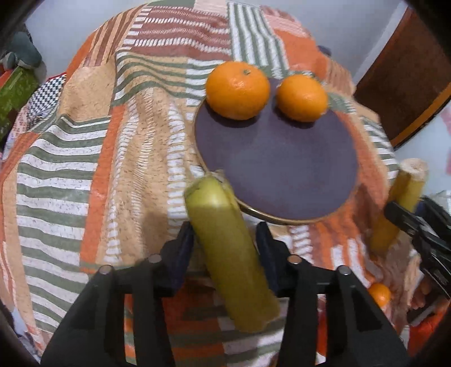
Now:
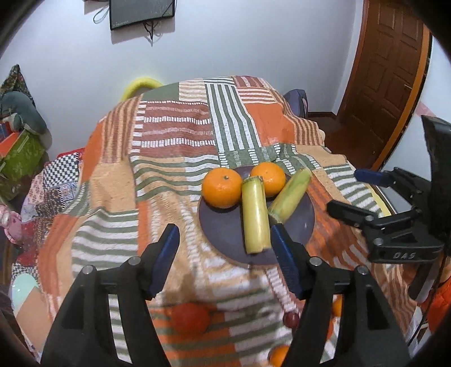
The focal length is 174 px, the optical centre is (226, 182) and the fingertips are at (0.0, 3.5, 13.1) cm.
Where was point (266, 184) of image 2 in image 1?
[304, 100]
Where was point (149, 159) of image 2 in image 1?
[140, 56]
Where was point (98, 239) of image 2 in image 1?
[50, 156]
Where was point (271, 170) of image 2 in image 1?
[310, 85]
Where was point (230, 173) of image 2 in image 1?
[253, 69]
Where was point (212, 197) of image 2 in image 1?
[221, 97]
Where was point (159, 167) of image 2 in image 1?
[152, 64]
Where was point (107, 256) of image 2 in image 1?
[54, 180]
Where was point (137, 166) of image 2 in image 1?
[123, 62]
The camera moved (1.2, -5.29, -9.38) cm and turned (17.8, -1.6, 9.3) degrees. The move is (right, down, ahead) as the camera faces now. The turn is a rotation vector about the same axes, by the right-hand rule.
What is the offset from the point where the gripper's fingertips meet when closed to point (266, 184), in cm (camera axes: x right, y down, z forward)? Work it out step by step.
Same point in image 1: (304, 100)
Lens distortion: too large to triangulate
Depth by eye ≈ 27.0 cm
Right of the camera ≈ 6.4 cm
Down from the camera ≈ 0.4 cm
From the fingertips = (right, down, depth) - fingertips = (6.4, 0.4, 27.0) - (0.0, 3.5, 13.1) = (6.4, -3.1, 13.9) cm
Would closing now pinch that exact spot? no
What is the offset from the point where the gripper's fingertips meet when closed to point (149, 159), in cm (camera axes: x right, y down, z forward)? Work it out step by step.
Same point in image 1: (140, 56)
Lens distortion: too large to triangulate
Depth by eye ≈ 32.3 cm
Right of the camera ≈ -15.5 cm
Down from the camera ≈ -4.5 cm
From the fingertips = (right, down, depth) - fingertips = (-15.5, -4.5, 32.3) - (0.0, 3.5, 13.1) = (-15.5, -8.0, 19.2) cm
Would closing now pinch that exact spot? no
